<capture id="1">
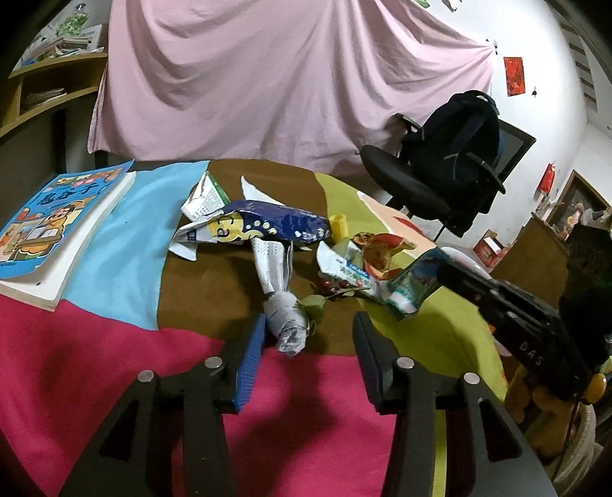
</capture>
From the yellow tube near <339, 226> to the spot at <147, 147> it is 91.3 cm.
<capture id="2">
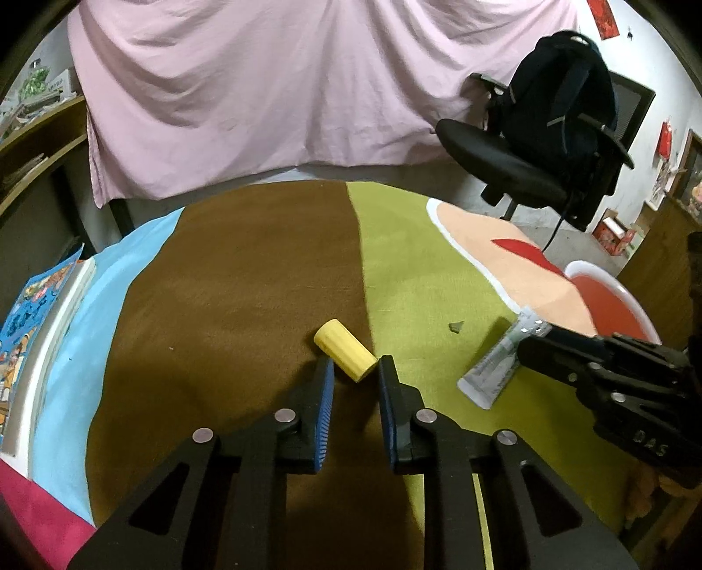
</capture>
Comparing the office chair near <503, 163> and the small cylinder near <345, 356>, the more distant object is the office chair.
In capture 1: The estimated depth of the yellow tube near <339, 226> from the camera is 22.0 cm.
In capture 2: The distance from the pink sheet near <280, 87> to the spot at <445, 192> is 78.8 cm.
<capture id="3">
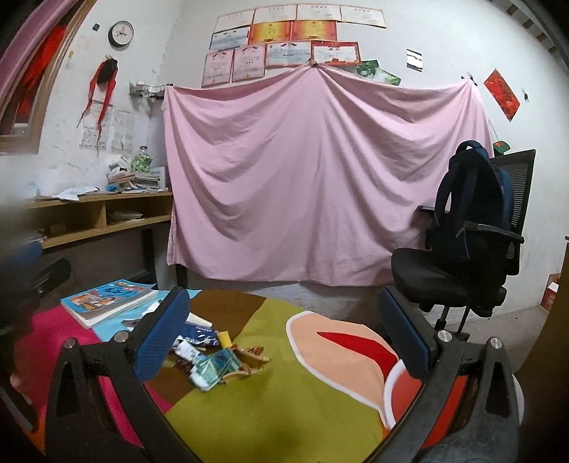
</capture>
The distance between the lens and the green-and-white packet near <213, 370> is 20.1 cm.
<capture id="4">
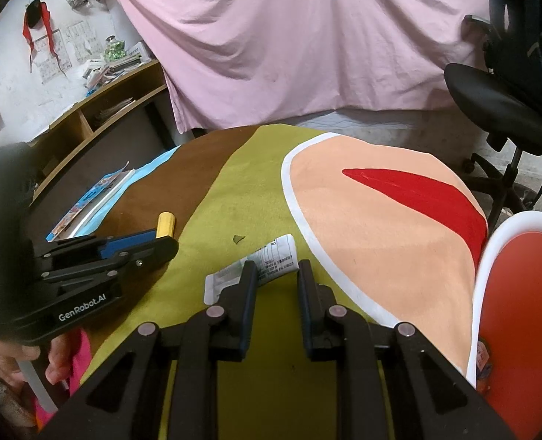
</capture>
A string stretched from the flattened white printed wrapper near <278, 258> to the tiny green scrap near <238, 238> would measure 4.6 cm.
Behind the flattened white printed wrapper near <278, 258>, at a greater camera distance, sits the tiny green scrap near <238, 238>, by 3.7 cm.
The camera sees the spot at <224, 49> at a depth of 70.9 cm.
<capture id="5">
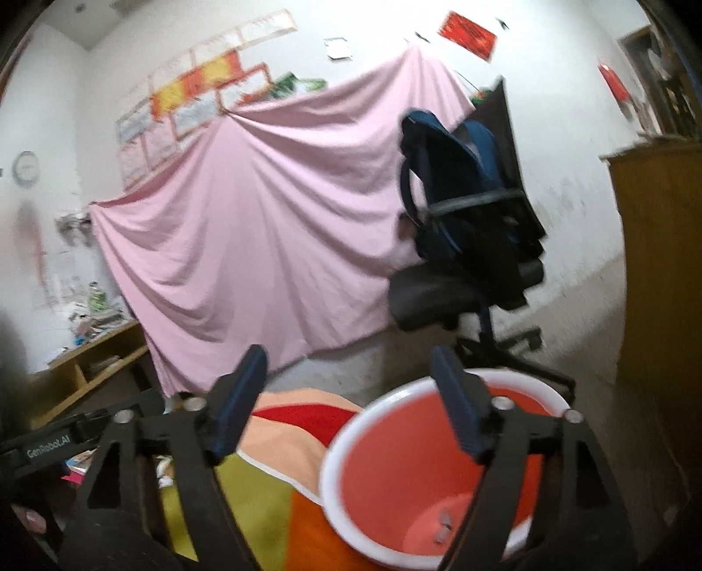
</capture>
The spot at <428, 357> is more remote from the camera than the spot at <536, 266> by 64.2 cm.
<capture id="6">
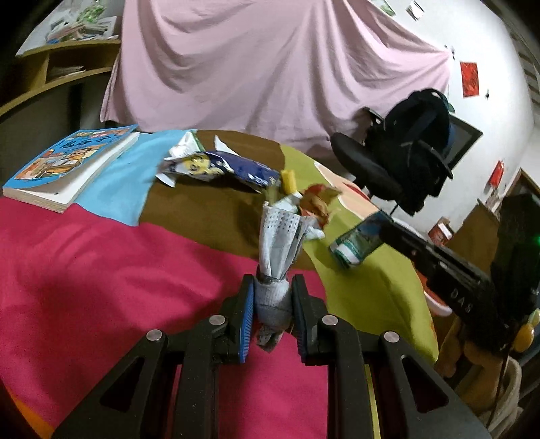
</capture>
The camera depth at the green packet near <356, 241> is 18.1 cm.
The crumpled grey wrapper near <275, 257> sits 12.0 cm from the camera.
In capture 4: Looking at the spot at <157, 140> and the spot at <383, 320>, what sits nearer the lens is the spot at <383, 320>.
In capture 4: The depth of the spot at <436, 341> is 7.5 cm.
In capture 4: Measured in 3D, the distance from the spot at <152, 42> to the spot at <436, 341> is 119.9 cm.
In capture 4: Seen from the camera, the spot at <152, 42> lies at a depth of 66.9 cm.
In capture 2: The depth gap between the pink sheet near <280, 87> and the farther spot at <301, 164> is 23.7 cm.
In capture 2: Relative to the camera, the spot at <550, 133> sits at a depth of 43.0 cm.
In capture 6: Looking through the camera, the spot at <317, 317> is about 8.1 cm away.
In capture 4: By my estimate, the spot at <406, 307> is 9.3 cm from the camera.
